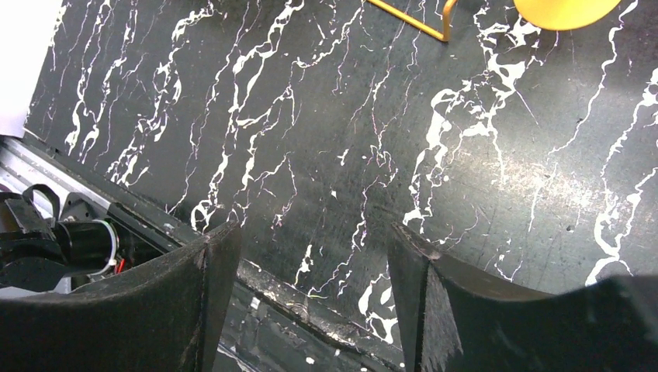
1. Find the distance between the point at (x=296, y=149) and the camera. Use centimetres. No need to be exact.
33 cm, roughly.
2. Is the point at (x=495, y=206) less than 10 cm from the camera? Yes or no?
no
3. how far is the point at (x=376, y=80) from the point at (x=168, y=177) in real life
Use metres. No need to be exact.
The distance is about 0.26 m.
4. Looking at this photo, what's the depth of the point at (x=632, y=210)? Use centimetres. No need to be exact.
Roughly 23 cm.
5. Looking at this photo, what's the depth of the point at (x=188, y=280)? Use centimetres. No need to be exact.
Close to 9 cm.
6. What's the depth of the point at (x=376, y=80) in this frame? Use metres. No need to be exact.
The depth is 0.30 m.
